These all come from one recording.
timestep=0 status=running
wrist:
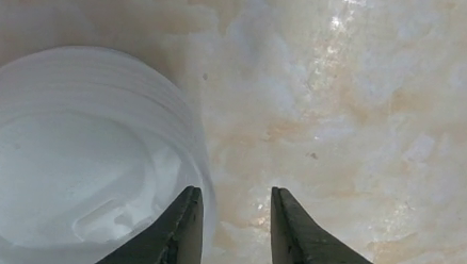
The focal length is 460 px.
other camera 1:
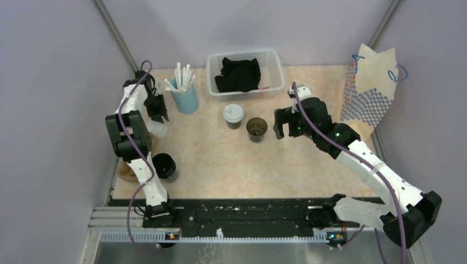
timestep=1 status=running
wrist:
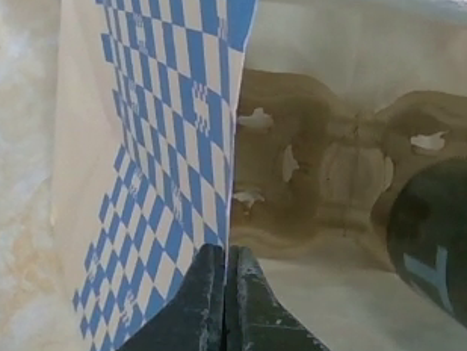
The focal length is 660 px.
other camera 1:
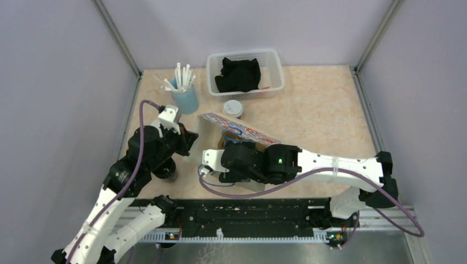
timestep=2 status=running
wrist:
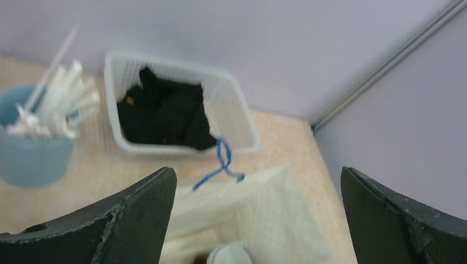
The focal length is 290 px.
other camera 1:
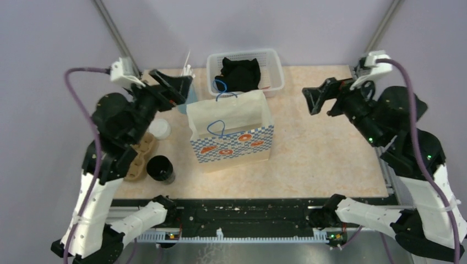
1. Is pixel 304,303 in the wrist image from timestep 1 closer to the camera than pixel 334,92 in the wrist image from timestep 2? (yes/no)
yes
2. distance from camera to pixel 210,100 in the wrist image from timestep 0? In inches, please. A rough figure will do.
about 7 inches
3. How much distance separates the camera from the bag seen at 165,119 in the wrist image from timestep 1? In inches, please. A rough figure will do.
about 7 inches
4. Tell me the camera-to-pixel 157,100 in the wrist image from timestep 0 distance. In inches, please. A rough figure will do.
about 6 inches
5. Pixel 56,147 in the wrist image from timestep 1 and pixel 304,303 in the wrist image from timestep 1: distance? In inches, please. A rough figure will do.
about 7 inches
